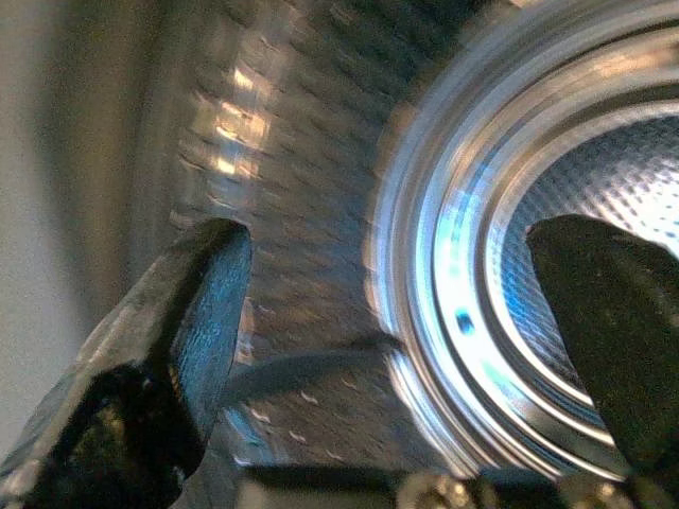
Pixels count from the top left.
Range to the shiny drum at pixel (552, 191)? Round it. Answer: 50 cm
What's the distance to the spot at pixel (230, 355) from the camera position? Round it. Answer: 9 cm
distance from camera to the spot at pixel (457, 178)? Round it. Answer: 53 cm
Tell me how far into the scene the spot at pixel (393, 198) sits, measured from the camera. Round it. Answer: 53 cm
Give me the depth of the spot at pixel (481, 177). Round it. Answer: 52 cm
